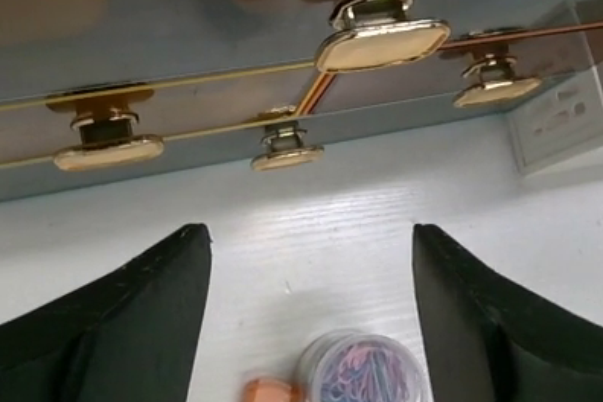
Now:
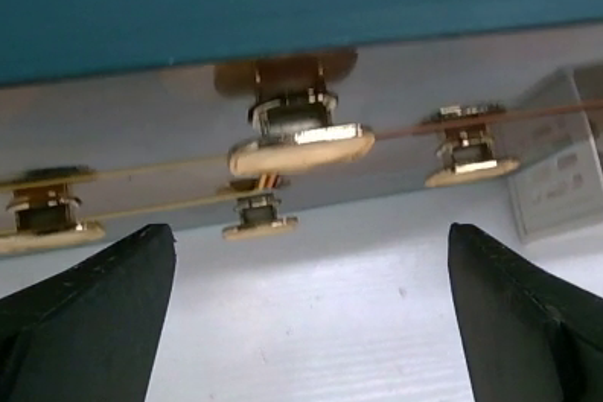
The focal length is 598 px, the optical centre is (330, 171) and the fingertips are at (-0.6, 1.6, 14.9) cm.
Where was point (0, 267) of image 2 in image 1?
[32, 204]
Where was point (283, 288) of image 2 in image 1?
[306, 218]
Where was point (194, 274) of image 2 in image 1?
[223, 205]
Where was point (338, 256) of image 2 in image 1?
[358, 187]
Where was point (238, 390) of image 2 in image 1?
[265, 318]
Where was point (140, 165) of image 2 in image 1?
[213, 72]
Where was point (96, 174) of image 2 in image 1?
[157, 88]
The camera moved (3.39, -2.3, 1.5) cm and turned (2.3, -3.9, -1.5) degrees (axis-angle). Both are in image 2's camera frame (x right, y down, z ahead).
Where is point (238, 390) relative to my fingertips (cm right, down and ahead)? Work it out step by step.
Same point in image 1: (265, 318)
Lens distortion: small
Without the rotation = (265, 318) rotated by (-2.3, 3.9, 1.5) degrees = (301, 342)
Parallax in x = 301 − 238 = 63 px
Pixels from centre = 301 − 330 = -29 px
Depth = (focal length × move right − pixels from centre × move ahead) ÷ parallax = (598 × 3.39 − (-29) × 1.5) ÷ 63 = (2027.22 − (-43.5)) ÷ 63 = 2070.72 ÷ 63 = 32.9 cm
Right of the camera = (x − centre x) × depth ÷ focal length = (238 − 330) × 32.9 ÷ 598 = -5.1 cm
Down from the camera = (y − centre y) × depth ÷ focal length = (390 − 171) × 32.9 ÷ 598 = 12.0 cm
From the fingertips = (right, down, depth) − fingertips = (-5.1, 12.0, 32.9) − (-0.6, 1.6, 14.9) = (-4.5, 10.4, 18.0) cm
If I closed now, would that point be between the fingertips? no
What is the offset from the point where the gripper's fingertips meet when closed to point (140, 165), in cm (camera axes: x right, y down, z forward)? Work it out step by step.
Same point in image 1: (213, 72)
Lens distortion: small
Without the rotation = (213, 72) rotated by (-2.3, 3.9, 1.5) degrees = (258, 95)
Parallax in x = 258 − 140 = 118 px
Pixels from centre = 258 − 330 = -72 px
Depth = (focal length × move right − pixels from centre × move ahead) ÷ parallax = (598 × 3.39 − (-72) × 1.5) ÷ 118 = (2027.22 − (-108)) ÷ 118 = 2135.22 ÷ 118 = 18.1 cm
Right of the camera = (x − centre x) × depth ÷ focal length = (140 − 330) × 18.1 ÷ 598 = -5.8 cm
Down from the camera = (y − centre y) × depth ÷ focal length = (165 − 171) × 18.1 ÷ 598 = -0.2 cm
From the fingertips = (right, down, depth) − fingertips = (-5.8, -0.2, 18.1) − (-0.6, 1.6, 14.9) = (-5.2, -1.8, 3.2) cm
If I closed now, would that point be between the fingertips? no
